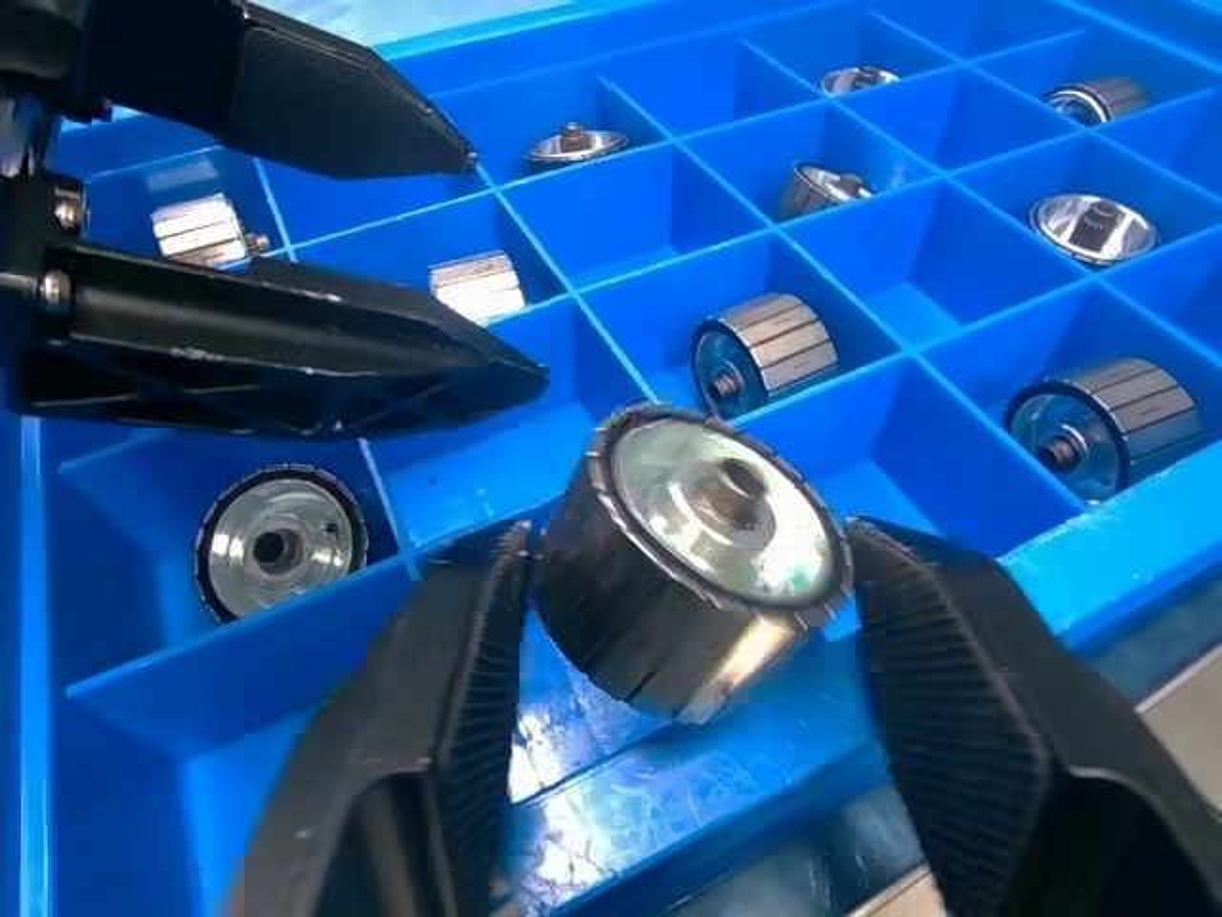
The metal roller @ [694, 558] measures 39 millimetres across.
